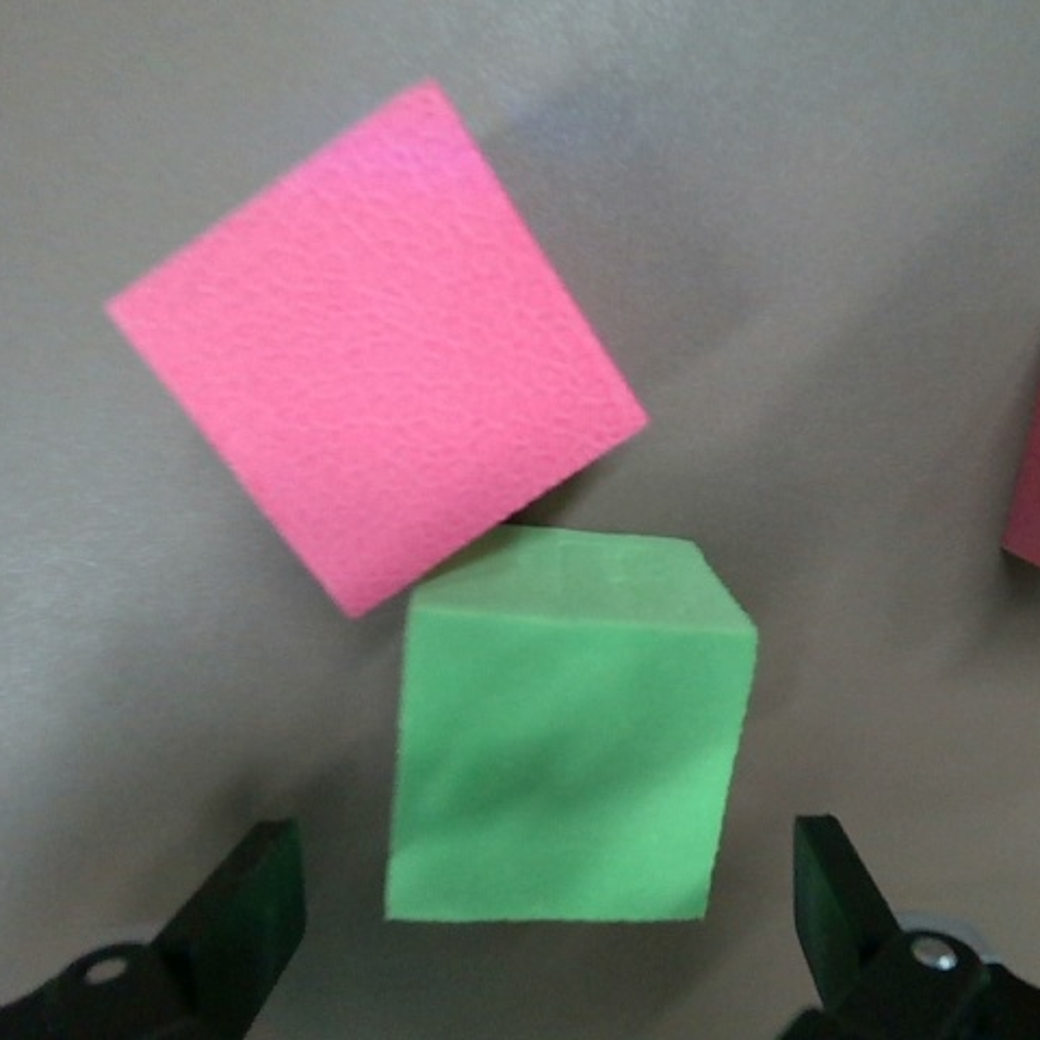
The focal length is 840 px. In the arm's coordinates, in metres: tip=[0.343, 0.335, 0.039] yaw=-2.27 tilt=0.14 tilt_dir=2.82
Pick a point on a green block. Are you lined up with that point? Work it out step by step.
Green block: pixel (579, 670)
Spot straight below the gripper: (550, 723)
Error right in the picture ≈ 0.006 m
Error up in the picture ≈ 0.047 m
Picture right, in the arm's axes = (cos(yaw), sin(yaw)) = (cos(-2.27), sin(-2.27)) = (-0.644, -0.765)
Picture up, in the arm's axes = (-sin(yaw), cos(yaw)) = (0.765, -0.644)
Move = error right × picture right + error up × picture up = 0.006 × (-0.644, -0.765) + 0.047 × (0.765, -0.644) = (0.032, -0.035) m
New position = tip + move = (0.343, 0.335) + (0.032, -0.035) = (0.375, 0.300) m
Length of the move = √(0.032² + (-0.035)²) = 0.047 m
Lined up (within 0.02 m)? 0.047 ≥ 0.02, so no
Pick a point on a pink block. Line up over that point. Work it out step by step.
Pink block: pixel (371, 336)
Spot straight below the gripper: (550, 723)
Error right in the picture ≈ -0.022 m
Error up in the picture ≈ 0.095 m
Picture right, in the arm's axes = (cos(yaw), sin(yaw)) = (cos(-2.27), sin(-2.27)) = (-0.644, -0.765)
Picture up, in the arm's axes = (-sin(yaw), cos(yaw)) = (0.765, -0.644)
Move = error right × picture right + error up × picture up = -0.022 × (-0.644, -0.765) + 0.095 × (0.765, -0.644) = (0.087, -0.044) m
New position = tip + move = (0.343, 0.335) + (0.087, -0.044) = (0.430, 0.291) m
Length of the move = √(0.087² + (-0.044)²) = 0.097 m
Lined up to begin with (within 0.02 m)? 0.097 ≥ 0.02, so no
